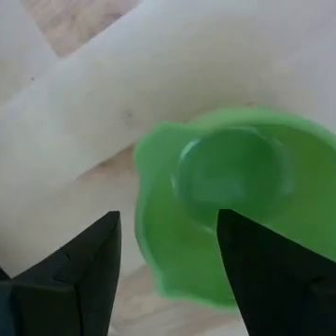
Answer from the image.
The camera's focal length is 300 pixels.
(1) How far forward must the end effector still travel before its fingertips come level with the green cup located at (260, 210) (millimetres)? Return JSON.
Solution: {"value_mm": 15}
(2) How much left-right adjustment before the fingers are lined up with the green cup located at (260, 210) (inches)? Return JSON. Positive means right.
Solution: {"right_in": 1.5}
